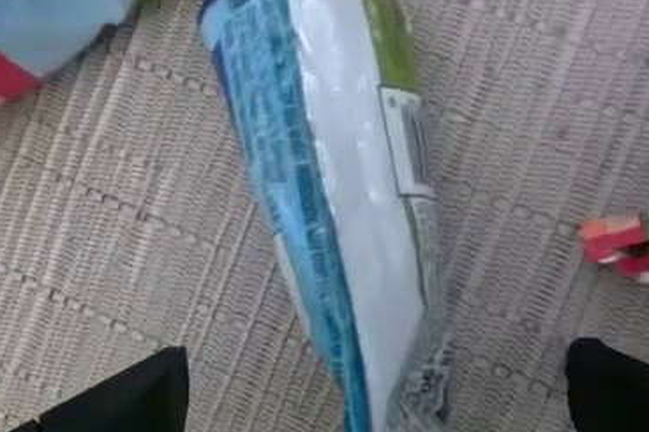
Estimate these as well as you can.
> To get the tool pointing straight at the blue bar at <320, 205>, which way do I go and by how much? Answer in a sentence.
To point right at the blue bar at <320, 205>, I need to shift 1.0 cm left and 3.2 cm up.
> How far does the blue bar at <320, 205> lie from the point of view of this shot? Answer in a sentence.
In this image, the depth of the blue bar at <320, 205> is roughly 9.2 cm.
